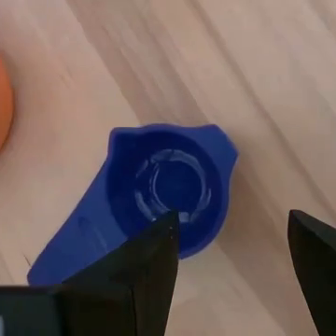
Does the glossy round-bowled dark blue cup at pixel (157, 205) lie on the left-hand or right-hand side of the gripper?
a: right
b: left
b
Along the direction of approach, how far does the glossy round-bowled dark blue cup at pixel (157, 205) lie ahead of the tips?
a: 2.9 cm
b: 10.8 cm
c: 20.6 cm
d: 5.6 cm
a
